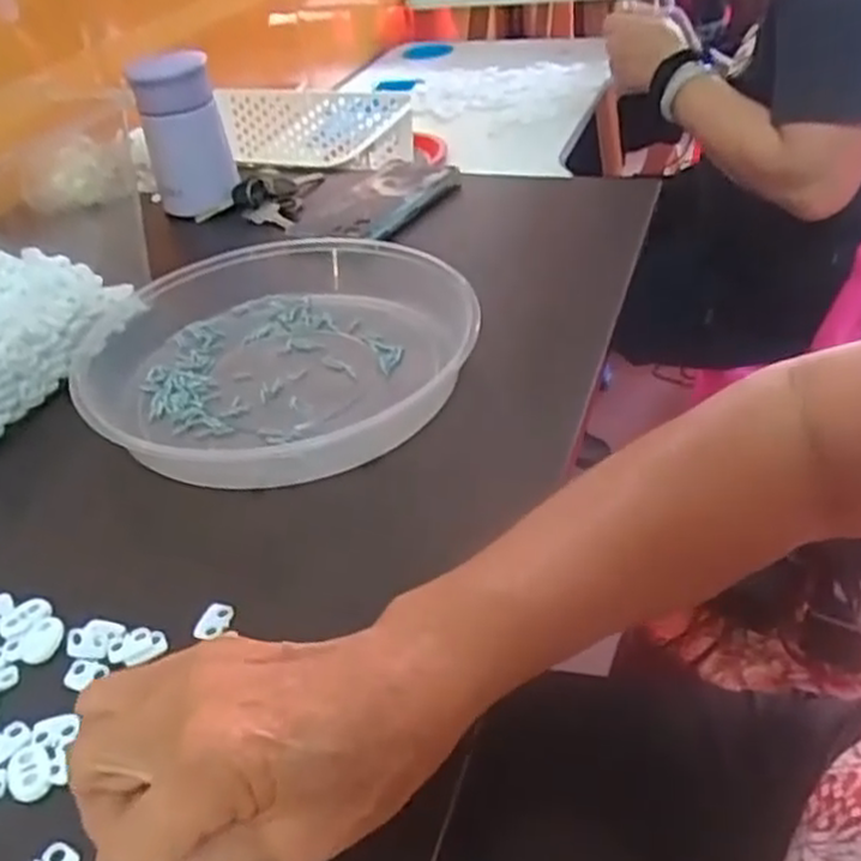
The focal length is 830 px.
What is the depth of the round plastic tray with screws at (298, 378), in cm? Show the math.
Edge pixels: (70, 400), (481, 317)
Actual size ≈ 26.0 cm
Size in pixels = √((481 − 70)² + (400 − 317)²) = 419 px
Depth = focal length × actual size / size in pixels = 830 × 26.0 / 419 = 51.5 cm
